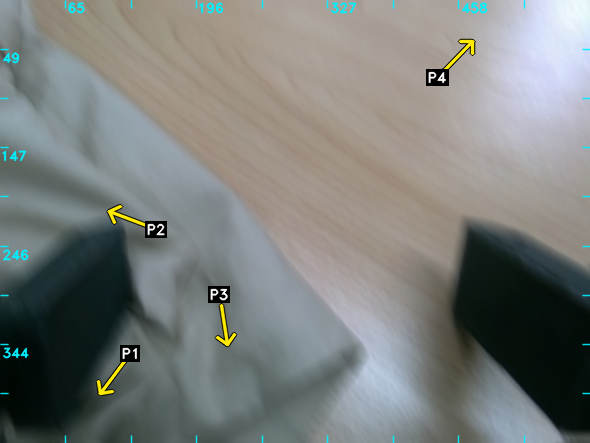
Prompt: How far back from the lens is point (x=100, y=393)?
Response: 3 inches

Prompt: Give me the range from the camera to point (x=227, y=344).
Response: 3 inches

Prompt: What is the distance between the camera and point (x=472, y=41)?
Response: 6 inches

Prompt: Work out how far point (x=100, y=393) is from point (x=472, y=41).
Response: 6 inches

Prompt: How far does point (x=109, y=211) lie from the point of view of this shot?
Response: 4 inches

